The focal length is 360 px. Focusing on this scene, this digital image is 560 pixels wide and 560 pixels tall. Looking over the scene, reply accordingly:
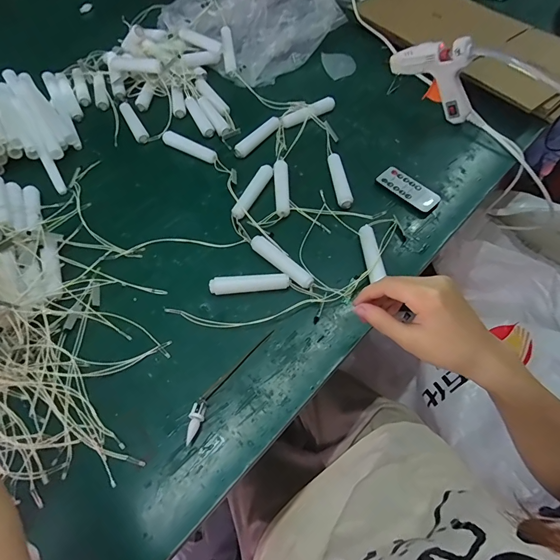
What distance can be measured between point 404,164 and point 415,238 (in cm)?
13.8

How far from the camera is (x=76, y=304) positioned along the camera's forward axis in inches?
15.95

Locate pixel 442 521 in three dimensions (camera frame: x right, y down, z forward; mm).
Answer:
(165, 245, 366)

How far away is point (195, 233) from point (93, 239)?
0.13 metres

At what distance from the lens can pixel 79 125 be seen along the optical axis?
0.57 metres

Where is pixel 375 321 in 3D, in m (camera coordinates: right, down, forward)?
(0.084, 0.037, 0.319)

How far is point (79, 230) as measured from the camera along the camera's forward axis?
0.46 meters

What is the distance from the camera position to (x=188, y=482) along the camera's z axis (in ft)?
1.07

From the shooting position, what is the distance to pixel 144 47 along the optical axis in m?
0.60

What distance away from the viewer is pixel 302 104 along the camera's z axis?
1.851 ft

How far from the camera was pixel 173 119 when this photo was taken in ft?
1.90

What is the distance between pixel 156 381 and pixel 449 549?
0.30 meters

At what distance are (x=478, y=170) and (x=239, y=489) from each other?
620mm

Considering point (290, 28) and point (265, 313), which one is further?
point (290, 28)

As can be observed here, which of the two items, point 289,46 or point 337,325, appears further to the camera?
point 289,46

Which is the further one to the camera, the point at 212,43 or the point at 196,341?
the point at 212,43

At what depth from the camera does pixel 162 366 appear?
37.8 cm

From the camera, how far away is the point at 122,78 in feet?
1.98

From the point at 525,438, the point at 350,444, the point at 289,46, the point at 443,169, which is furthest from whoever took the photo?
the point at 289,46

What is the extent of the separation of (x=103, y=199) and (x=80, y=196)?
0.101 ft

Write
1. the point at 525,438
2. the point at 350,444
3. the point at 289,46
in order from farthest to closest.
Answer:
the point at 289,46
the point at 350,444
the point at 525,438

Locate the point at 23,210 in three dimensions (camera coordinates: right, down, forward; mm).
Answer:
(-325, -89, 457)

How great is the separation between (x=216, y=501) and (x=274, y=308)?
192mm
